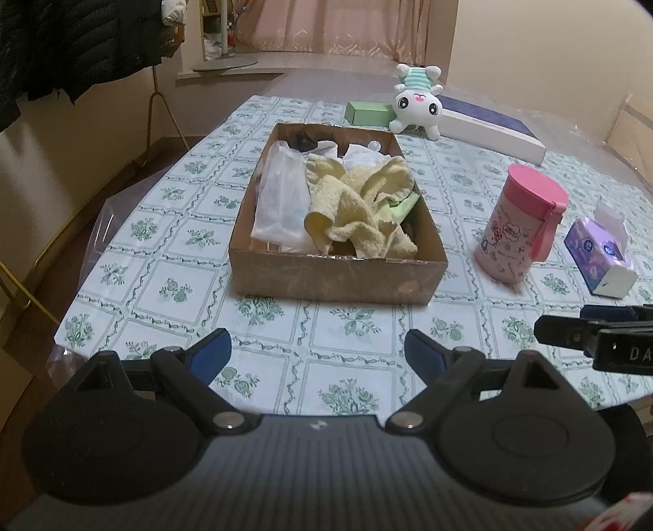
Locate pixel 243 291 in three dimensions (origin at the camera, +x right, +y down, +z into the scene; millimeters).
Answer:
(-80, 35, 315)

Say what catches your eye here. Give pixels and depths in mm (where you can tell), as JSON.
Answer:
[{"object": "pink lidded cup", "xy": [523, 229], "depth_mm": 303}, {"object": "green box", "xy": [367, 113], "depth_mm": 690}, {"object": "crumpled yellow towel", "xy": [359, 208], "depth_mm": 328}, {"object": "white plush rabbit", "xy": [416, 106], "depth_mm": 626}, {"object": "purple tissue pack", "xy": [600, 249]}, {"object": "cardboard box", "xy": [335, 278], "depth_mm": 294}]

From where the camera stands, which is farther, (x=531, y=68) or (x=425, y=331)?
(x=531, y=68)

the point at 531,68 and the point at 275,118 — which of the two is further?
the point at 531,68

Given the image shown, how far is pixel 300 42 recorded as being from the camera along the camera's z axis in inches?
72.79

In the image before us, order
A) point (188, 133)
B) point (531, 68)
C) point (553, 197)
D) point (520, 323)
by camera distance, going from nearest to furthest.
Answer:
point (553, 197)
point (520, 323)
point (531, 68)
point (188, 133)

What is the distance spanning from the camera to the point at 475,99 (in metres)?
1.095

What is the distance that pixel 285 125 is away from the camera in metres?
0.512

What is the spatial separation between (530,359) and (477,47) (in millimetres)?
1685

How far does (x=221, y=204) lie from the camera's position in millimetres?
438

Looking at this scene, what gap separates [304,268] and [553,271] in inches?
15.26

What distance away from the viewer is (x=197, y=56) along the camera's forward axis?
148.2cm

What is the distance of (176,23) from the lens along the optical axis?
2.424 feet

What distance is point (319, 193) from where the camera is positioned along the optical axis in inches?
11.84

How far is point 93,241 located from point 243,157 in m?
0.310

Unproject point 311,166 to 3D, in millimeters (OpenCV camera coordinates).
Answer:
(-10, -121, 394)

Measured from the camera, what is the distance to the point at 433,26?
144.4 centimetres

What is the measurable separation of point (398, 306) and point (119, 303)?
31.9 cm
